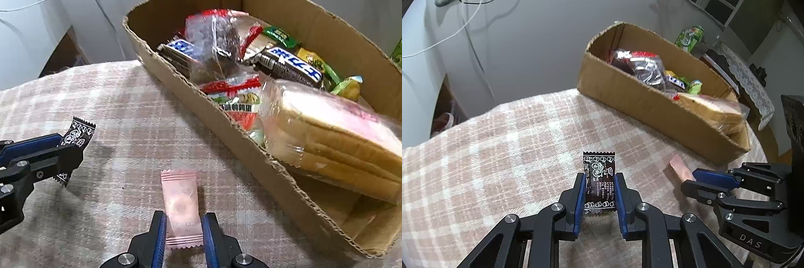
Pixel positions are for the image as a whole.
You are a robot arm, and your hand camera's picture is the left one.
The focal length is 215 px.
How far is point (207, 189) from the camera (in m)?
0.15
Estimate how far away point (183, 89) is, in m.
0.13
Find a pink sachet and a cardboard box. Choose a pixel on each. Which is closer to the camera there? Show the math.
Pink sachet: at (180, 202), depth ~ 12.2 cm
Cardboard box: at (283, 170), depth ~ 8.6 cm
Comparison: 8.6 < 12.2
Closer to the camera: cardboard box
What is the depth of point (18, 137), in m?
0.20
